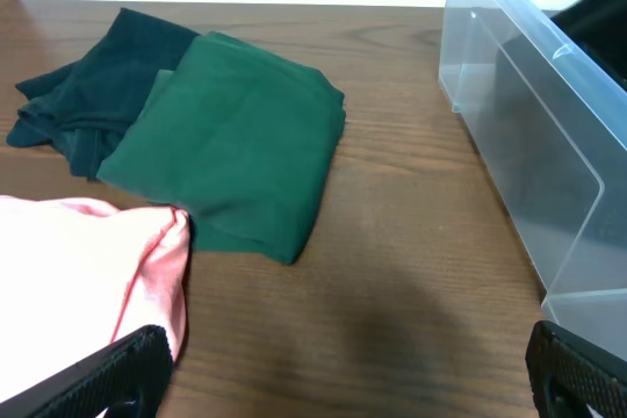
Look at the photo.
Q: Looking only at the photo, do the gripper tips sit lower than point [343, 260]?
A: Yes
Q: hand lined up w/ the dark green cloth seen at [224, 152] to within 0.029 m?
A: No
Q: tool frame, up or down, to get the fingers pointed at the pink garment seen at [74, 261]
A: down
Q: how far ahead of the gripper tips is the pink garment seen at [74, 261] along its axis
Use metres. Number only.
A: 0.097
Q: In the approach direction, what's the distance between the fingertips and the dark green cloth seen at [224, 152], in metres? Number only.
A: 0.159
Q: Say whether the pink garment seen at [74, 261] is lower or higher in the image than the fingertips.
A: Higher
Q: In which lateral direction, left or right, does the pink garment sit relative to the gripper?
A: left
